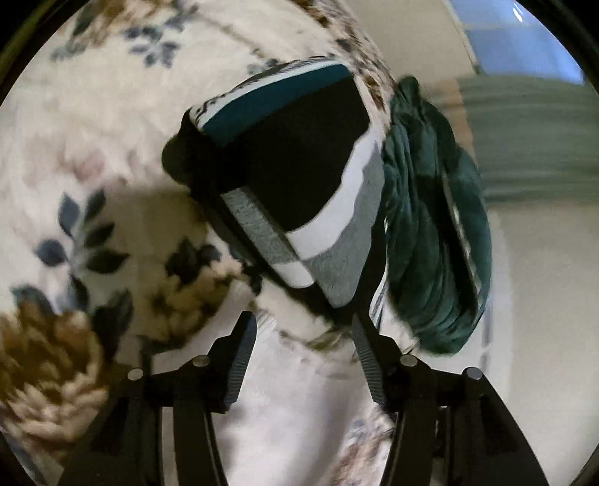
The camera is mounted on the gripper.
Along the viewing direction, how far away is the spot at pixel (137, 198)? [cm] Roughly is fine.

Roughly 13 cm.

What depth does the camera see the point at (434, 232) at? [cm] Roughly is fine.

45 cm.

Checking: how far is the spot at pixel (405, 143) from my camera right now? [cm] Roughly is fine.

The camera is 55 cm from the spot at pixel (405, 143).

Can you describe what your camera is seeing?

My two black gripper fingers are open in front of a bundled black, white, grey and teal fabric item on a floral-patterned cloth, with a velvety green fabric item close by.

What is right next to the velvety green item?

The folded fabric with black, grey, white and teal sections is right next to it.

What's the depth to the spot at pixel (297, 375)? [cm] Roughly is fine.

Maybe 24 cm.

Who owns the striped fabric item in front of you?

I can't tell from the photo.

